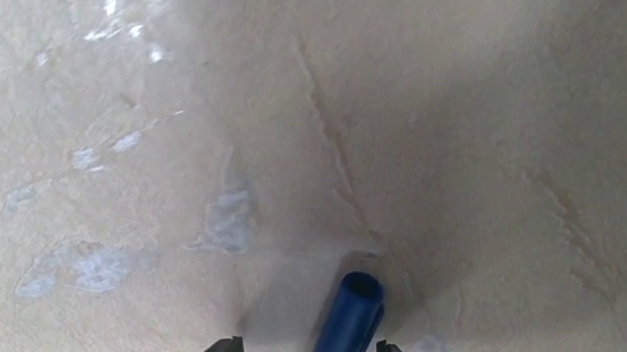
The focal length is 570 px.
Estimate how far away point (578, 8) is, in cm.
10.3
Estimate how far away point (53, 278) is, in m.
0.142
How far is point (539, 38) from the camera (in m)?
0.106
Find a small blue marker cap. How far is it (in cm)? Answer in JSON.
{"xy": [343, 338], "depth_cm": 14.6}
